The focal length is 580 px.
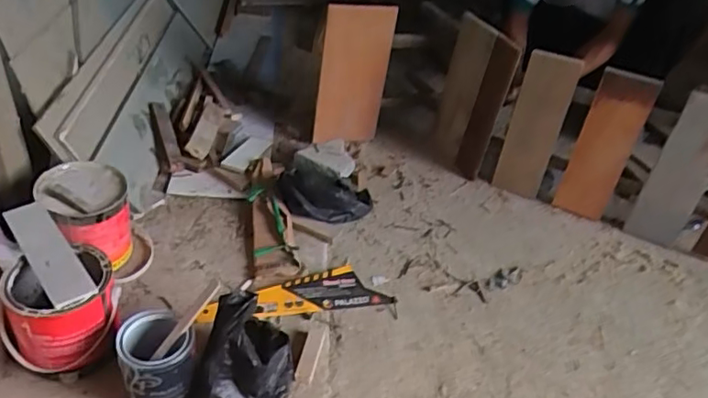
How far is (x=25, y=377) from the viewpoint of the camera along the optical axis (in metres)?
0.881

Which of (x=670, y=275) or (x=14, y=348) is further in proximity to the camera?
(x=670, y=275)

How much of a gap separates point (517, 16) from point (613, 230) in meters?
0.727

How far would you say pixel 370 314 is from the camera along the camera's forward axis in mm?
1076

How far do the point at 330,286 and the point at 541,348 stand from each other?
0.406 meters

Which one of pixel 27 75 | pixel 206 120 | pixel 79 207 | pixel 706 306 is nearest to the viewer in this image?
pixel 79 207

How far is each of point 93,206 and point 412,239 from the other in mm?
643

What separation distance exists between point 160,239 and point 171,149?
0.249m

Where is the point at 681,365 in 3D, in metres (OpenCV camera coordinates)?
(0.607, 0.308, 1.077)

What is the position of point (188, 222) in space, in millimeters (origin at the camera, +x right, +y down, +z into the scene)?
(-352, 50, 1218)

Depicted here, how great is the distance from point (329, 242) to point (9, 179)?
2.012ft

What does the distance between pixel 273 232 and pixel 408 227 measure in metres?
0.309

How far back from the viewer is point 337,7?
4.606ft

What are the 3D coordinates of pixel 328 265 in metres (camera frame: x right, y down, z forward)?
(-0.051, 0.135, 1.171)

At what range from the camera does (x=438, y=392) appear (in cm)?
95.7

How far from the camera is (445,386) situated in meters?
0.967

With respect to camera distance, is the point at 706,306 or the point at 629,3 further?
the point at 629,3

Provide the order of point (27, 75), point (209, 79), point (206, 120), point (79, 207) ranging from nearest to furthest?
point (79, 207) < point (27, 75) < point (206, 120) < point (209, 79)

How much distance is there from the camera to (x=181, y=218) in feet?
3.969

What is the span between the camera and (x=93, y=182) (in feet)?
3.424

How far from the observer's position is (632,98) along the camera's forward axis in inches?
49.23

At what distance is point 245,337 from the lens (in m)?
0.853

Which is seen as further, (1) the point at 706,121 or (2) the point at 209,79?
(2) the point at 209,79
